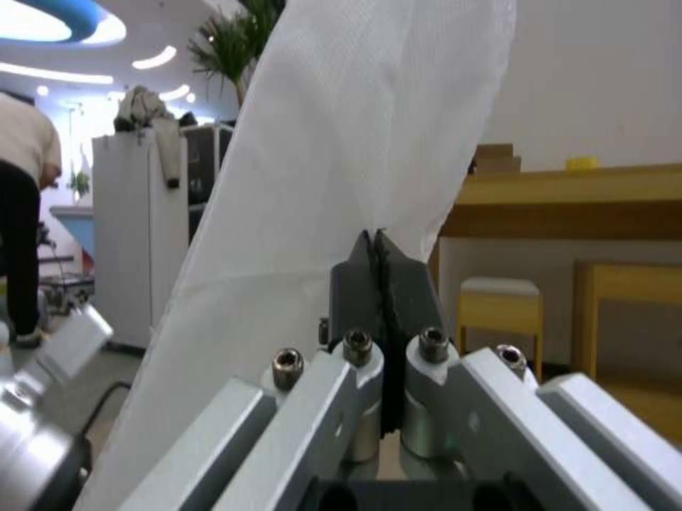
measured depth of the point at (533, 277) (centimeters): 186.3
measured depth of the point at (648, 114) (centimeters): 165.6
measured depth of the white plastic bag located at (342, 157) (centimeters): 14.5
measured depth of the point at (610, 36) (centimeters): 169.3
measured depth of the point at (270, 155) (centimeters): 14.8
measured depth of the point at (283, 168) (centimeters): 14.8
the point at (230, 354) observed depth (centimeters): 14.6
